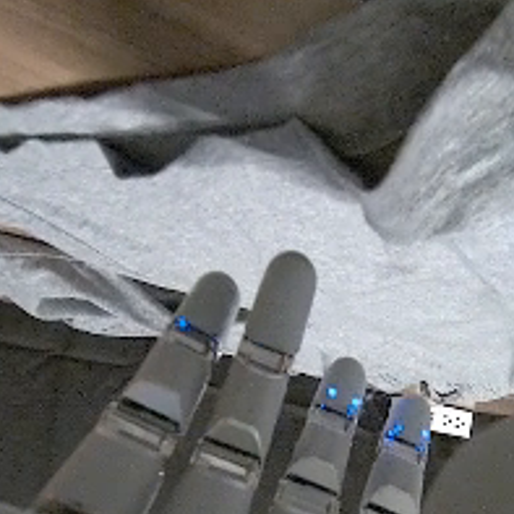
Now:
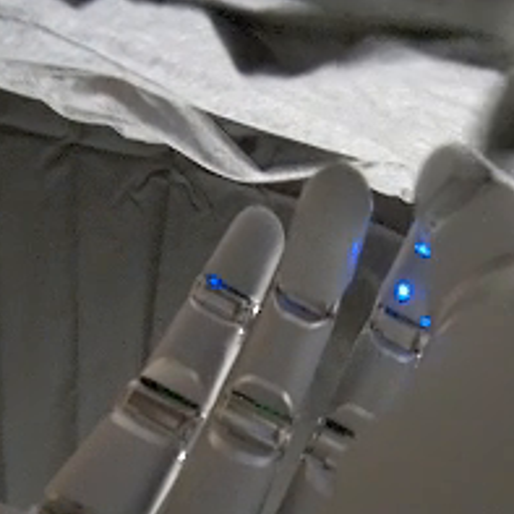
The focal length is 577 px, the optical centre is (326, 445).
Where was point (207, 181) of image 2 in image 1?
hidden
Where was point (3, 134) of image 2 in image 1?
out of view
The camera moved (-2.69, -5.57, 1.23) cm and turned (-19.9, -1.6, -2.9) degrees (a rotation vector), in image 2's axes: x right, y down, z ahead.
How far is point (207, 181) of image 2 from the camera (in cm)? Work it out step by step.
Same point in image 1: hidden, so can't triangulate
Depth ≈ 75.4 cm
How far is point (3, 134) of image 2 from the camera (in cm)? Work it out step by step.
Same point in image 1: out of view, so can't triangulate
Depth ≈ 64.0 cm
